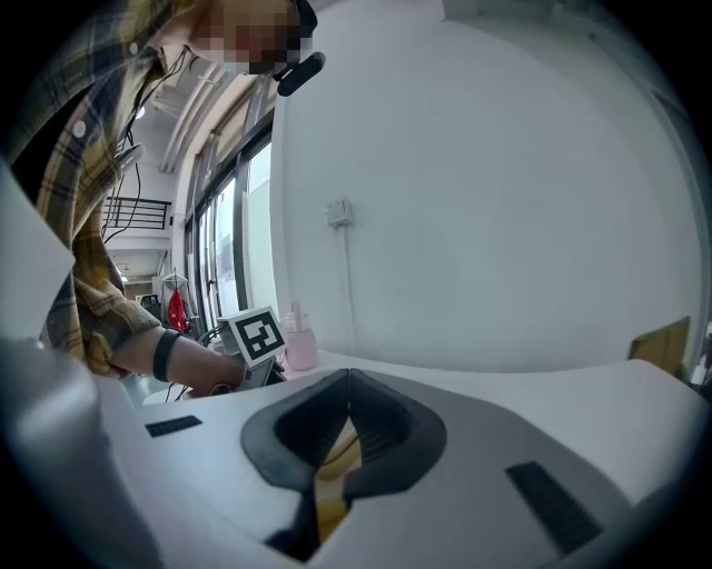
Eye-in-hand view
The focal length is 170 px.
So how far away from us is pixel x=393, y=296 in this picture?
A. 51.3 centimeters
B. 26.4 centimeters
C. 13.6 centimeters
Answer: A.
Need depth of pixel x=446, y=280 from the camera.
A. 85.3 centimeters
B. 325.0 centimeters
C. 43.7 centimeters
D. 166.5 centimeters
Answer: C.
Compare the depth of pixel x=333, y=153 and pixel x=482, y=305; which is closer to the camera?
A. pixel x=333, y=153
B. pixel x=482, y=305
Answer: B.
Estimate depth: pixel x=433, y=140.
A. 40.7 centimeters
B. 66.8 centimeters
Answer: A.
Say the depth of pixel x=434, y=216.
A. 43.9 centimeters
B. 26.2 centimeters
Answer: A.
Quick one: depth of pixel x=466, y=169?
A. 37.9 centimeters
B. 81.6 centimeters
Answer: A.
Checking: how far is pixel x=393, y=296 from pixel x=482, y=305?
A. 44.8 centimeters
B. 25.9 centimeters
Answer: B.
